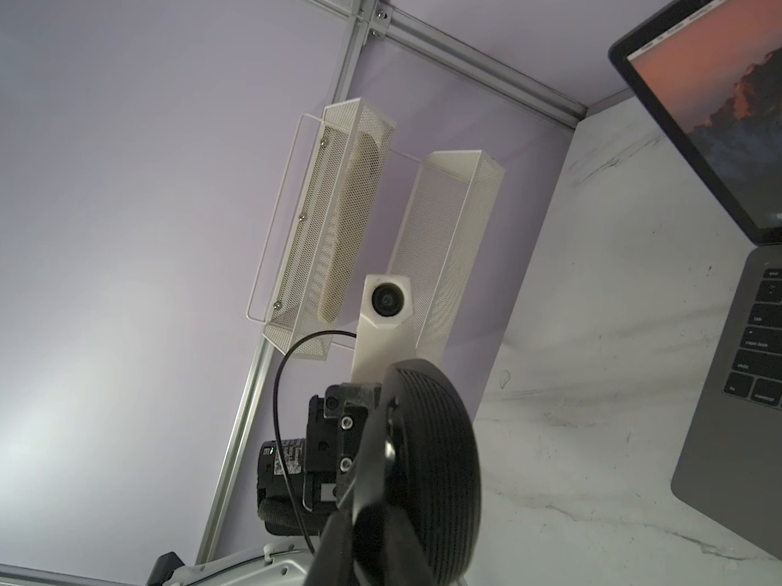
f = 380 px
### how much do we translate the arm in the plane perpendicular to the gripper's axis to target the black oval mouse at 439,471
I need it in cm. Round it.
2 cm to the right and 1 cm up

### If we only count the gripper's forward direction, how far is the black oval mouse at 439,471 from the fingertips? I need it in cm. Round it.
around 1 cm

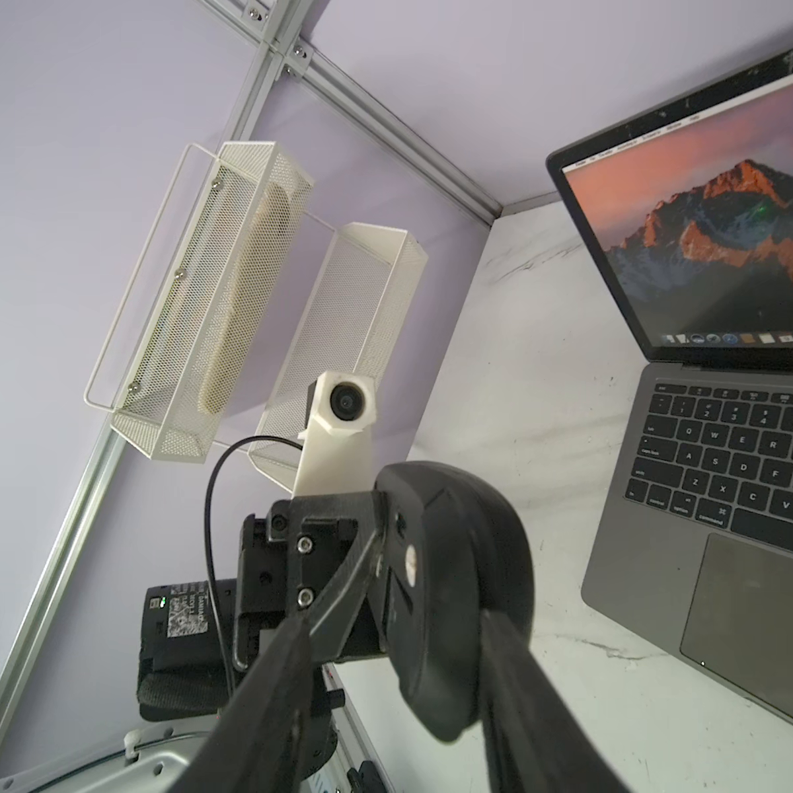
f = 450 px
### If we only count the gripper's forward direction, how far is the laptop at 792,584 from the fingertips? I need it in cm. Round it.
around 14 cm

